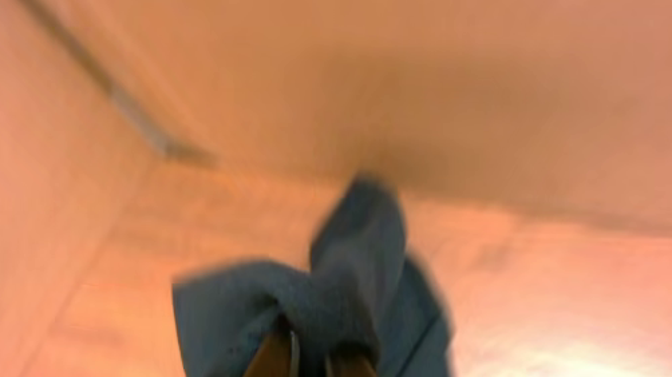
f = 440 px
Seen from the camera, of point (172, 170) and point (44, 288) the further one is point (172, 170).
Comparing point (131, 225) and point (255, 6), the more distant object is point (131, 225).
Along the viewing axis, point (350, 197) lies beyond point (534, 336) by 4.6 inches.
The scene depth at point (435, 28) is 12.4 inches.
